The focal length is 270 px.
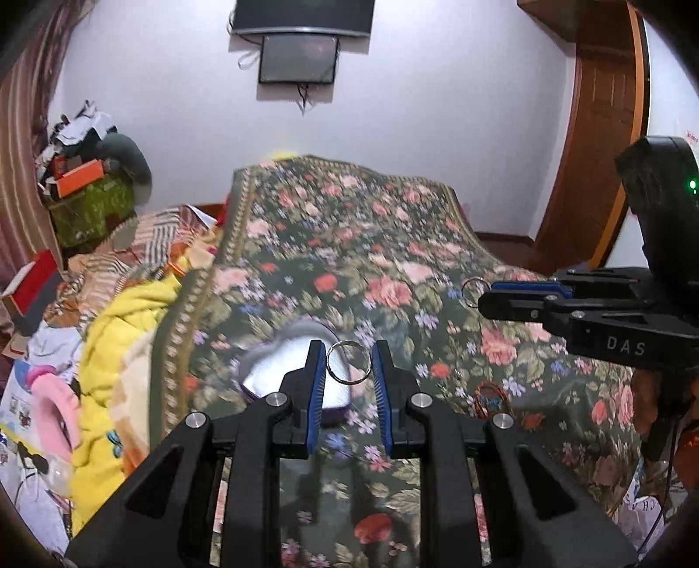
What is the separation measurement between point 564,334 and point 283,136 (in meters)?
1.53

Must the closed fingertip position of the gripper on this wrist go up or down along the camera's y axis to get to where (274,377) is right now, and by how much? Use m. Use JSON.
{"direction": "down", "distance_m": 0.047}

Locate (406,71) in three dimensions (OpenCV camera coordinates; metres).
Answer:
(0.320, -1.202, 1.160)

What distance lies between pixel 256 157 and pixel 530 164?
2.00m

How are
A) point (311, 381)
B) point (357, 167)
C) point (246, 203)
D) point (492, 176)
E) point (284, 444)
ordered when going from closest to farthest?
point (284, 444), point (311, 381), point (246, 203), point (357, 167), point (492, 176)

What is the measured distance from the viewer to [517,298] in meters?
0.13

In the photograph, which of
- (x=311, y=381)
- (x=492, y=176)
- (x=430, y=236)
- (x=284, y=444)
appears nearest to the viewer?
(x=284, y=444)

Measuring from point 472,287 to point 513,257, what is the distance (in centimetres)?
198.1

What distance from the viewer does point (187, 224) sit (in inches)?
32.84

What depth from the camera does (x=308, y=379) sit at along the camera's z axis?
90 mm

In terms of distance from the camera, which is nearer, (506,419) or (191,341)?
(506,419)

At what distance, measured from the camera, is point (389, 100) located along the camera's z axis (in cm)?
126.8

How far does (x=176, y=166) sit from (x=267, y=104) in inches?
24.95

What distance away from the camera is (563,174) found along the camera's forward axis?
151.3 cm

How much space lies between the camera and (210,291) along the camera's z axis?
1.033 ft

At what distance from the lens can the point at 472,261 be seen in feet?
1.99

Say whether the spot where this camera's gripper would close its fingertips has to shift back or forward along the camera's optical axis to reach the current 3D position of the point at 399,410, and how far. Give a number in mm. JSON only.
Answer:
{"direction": "back", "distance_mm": 54}

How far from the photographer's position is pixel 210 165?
4.222 feet

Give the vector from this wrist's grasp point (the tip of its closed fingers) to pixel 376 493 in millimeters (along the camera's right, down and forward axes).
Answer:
(20, 123, 22)

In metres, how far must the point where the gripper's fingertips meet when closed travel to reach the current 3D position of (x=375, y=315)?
0.17

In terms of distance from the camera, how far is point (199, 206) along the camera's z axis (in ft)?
2.84

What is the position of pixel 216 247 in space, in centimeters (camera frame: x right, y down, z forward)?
(-30.2, -7.7, 54.5)

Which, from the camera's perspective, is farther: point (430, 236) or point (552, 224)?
point (552, 224)

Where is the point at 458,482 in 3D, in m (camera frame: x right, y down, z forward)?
(0.025, 0.046, 0.045)

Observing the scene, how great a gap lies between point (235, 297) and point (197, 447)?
0.27 m

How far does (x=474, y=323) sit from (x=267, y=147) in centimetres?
142.4

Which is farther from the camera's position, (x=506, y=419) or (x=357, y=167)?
(x=357, y=167)
